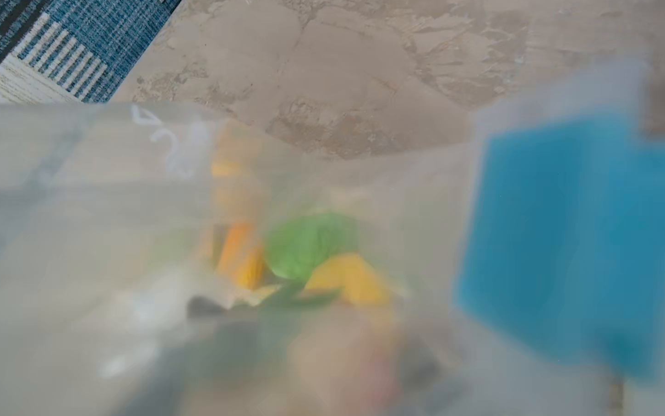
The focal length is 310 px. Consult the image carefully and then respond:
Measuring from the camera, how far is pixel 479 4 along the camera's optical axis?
0.977ft

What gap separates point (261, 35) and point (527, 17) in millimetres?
279

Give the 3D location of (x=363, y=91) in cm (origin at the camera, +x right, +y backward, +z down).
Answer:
(2.9, -30.1, -10.8)

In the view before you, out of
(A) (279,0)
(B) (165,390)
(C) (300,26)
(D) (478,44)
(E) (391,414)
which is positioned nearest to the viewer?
(B) (165,390)

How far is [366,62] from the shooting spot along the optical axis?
31.2cm

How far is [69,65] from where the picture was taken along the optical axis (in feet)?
1.342

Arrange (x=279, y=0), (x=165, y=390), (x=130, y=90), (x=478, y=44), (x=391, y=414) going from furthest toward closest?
(x=130, y=90)
(x=279, y=0)
(x=478, y=44)
(x=391, y=414)
(x=165, y=390)

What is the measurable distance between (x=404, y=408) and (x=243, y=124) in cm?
30.1

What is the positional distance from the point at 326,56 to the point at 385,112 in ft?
0.324

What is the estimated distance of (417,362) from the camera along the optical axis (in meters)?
0.217

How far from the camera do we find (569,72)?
25.8 cm

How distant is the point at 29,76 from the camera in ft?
1.234

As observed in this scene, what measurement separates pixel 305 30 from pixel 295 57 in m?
0.039

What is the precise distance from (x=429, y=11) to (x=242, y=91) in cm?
21.4

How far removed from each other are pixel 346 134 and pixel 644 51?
225 millimetres

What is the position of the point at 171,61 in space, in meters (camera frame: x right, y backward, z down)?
(-0.232, -0.403, -0.197)

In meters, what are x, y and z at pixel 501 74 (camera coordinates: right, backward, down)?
(0.141, -0.271, -0.107)

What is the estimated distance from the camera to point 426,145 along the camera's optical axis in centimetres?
27.0

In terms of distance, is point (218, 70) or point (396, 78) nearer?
point (396, 78)

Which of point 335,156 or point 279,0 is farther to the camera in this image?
point 279,0

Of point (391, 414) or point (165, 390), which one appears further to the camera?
point (391, 414)

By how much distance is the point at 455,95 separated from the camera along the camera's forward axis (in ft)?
0.907

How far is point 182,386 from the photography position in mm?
78
